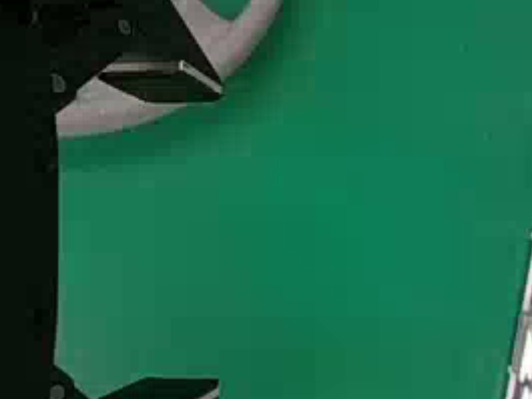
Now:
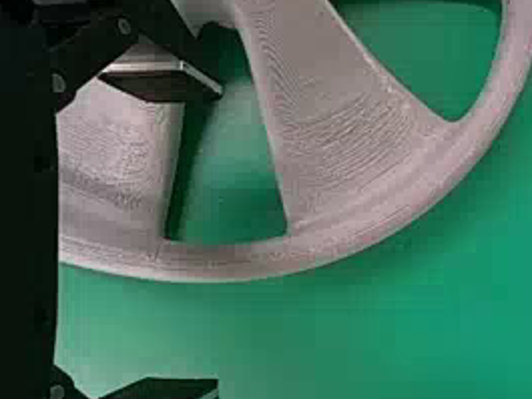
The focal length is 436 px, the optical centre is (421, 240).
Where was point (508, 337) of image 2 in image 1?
[291, 203]
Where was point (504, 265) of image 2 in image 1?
[285, 146]
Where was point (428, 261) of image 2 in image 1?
[218, 140]
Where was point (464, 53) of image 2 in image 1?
out of view
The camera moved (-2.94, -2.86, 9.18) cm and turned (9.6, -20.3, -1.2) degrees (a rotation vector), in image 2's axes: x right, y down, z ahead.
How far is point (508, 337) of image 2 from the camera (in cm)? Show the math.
In image 1: (291, 203)
Lens distortion: small
Corrected for the turn = (291, 203) rotated by (-9.6, 20.3, 1.2) degrees = (450, 276)
Shift in y = 276 - 337 = -61 px
Pixels from centre = 276 - 240 = 36 px
Depth = (focal length * move down - pixels from centre * move ahead) / shift = (436 * (-2.86) - 36 * 9.18) / (-61) = (-1246.96 - 330.48) / (-61) = -1577.44 / (-61) = 25.9 cm
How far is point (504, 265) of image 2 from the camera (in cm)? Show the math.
In image 1: (285, 146)
Lens distortion: small
Corrected for the turn = (285, 146) rotated by (-9.6, 20.3, 1.2) degrees = (446, 222)
Shift in x = 446 - 504 = -58 px
Pixels from centre = 446 - 421 = 25 px
Depth = (focal length * move right - pixels from centre * move ahead) / shift = (436 * (-2.94) - 25 * 9.18) / (-58) = (-1281.84 - 229.5) / (-58) = -1511.34 / (-58) = 26.1 cm
